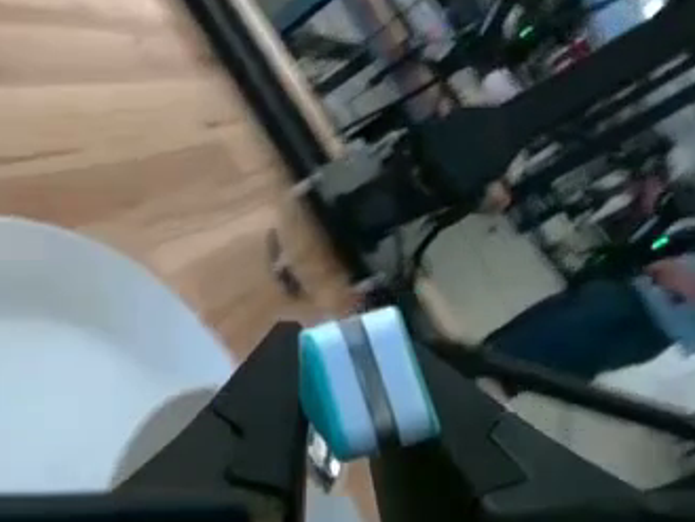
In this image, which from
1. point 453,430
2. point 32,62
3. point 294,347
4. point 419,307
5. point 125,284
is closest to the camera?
point 453,430

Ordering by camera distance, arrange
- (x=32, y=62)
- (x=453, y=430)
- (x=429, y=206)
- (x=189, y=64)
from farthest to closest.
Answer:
(x=429, y=206) > (x=189, y=64) > (x=32, y=62) > (x=453, y=430)

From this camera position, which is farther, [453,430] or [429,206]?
[429,206]

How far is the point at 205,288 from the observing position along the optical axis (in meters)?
0.441

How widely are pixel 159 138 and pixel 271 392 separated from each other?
43.6 centimetres

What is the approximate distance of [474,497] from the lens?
6.5 cm

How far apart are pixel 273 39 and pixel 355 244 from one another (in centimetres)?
30.3

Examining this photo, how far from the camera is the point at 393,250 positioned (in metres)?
0.674

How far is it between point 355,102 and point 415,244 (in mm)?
1977

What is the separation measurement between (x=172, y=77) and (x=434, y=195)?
253 millimetres

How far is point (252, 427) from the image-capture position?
0.229 feet

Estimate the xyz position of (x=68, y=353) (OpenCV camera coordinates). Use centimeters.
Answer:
(-13.3, 4.4, 31.5)

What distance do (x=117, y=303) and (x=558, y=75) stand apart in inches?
16.94

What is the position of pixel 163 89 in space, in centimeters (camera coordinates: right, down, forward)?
(-14.5, -13.5, 52.5)

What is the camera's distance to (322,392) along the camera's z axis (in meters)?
0.072

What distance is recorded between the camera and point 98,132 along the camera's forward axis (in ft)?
1.391

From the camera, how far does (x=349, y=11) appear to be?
1735 millimetres

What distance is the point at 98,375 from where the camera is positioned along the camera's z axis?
325mm

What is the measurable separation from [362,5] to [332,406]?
1.759 m

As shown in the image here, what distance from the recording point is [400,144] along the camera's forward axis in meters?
0.641

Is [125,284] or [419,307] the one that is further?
[419,307]

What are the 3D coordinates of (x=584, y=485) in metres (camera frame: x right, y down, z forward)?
(0.021, 0.020, 0.063)

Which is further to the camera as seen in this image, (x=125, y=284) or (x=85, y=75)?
(x=85, y=75)
